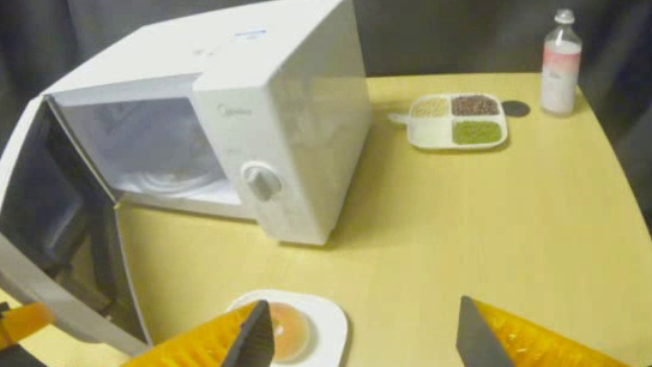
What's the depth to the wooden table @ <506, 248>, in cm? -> 38.5
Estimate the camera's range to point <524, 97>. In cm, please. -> 59.4
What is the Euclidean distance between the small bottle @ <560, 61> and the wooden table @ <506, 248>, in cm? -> 33.4
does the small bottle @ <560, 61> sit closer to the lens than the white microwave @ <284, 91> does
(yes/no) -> No.
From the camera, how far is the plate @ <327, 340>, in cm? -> 35.5
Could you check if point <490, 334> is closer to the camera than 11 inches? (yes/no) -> Yes.
